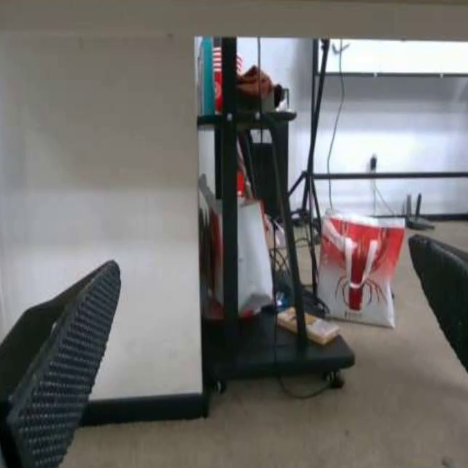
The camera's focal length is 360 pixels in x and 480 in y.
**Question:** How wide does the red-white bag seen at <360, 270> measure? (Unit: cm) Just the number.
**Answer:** 26.3

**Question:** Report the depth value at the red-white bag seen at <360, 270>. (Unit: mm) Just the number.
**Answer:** 1293

